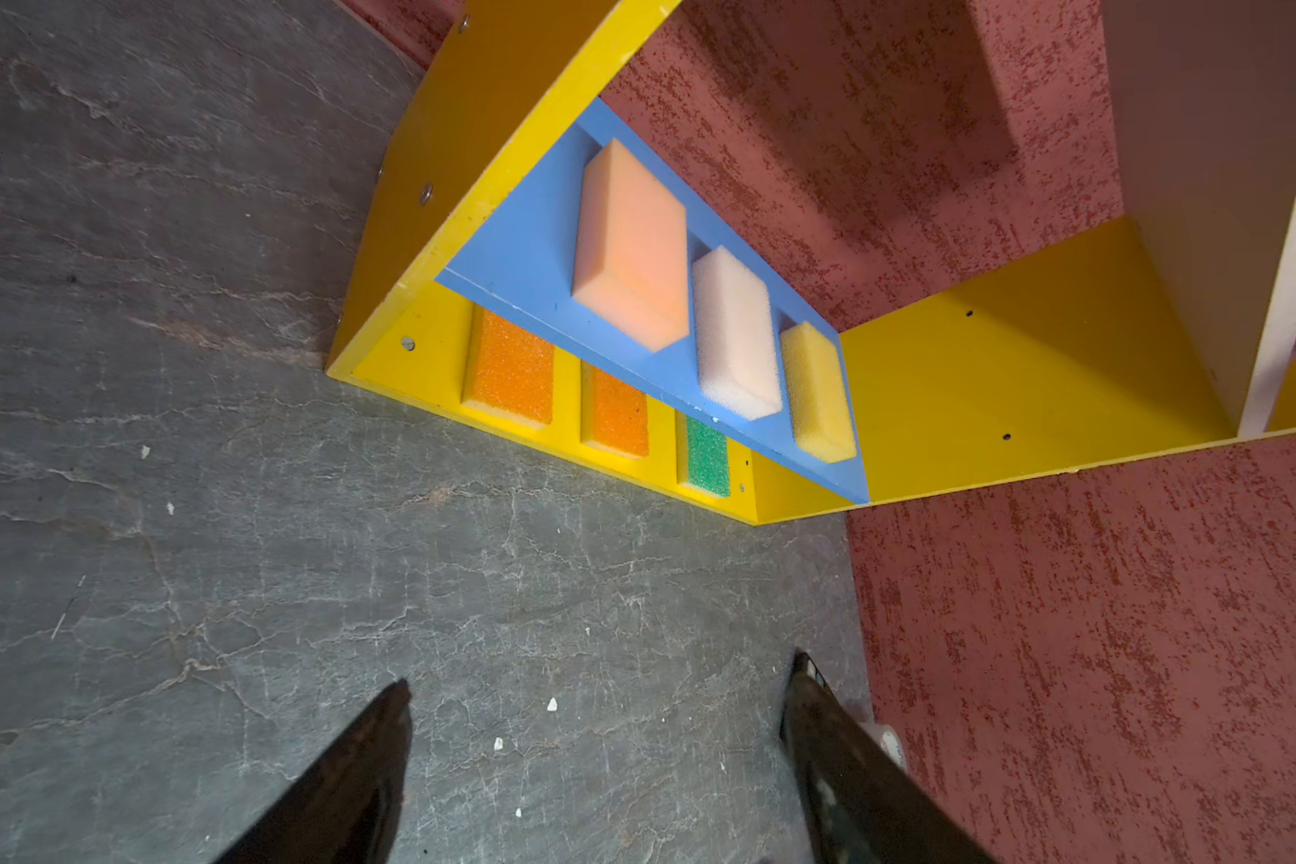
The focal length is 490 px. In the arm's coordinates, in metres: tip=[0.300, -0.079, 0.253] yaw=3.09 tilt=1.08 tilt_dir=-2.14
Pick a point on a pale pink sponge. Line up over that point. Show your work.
Pale pink sponge: at (736, 346)
Where the gripper would land: (282, 677)
Error right in the image ≈ 0.199 m
Error up in the image ≈ 0.195 m
Image right, in the arm's axes = (cos(yaw), sin(yaw)) = (cos(3.09), sin(3.09)) = (-0.999, 0.052)
Image up, in the arm's axes = (-sin(yaw), cos(yaw)) = (-0.052, -0.999)
Move = error right × image right + error up × image up = 0.199 × (-0.999, 0.052) + 0.195 × (-0.052, -0.999) = (-0.209, -0.184) m
New position = tip + move = (0.300, -0.079) + (-0.209, -0.184) = (0.091, -0.263) m
Distance to move = √((-0.209)² + (-0.184)²) = 0.278 m
Lined up to begin with (within 0.02 m)? 0.278 ≥ 0.02, so no
